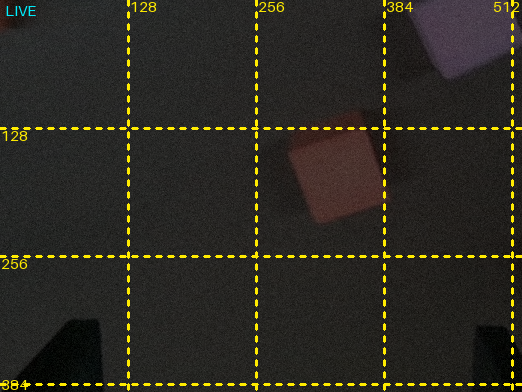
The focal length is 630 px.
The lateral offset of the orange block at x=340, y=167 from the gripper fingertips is 19 mm to the right.
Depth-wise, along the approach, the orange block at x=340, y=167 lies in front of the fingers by 319 mm.
